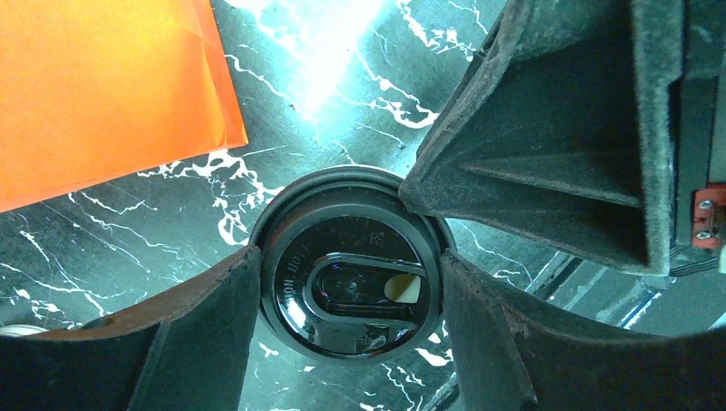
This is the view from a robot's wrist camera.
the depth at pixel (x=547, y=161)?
~3.6 inches

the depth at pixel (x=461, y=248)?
~10.7 inches

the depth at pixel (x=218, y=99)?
~7.8 inches

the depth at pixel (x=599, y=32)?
~2.5 inches

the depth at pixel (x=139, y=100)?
~4.9 inches

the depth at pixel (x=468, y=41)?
~9.6 inches

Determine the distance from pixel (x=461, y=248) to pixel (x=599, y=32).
~8.7 inches

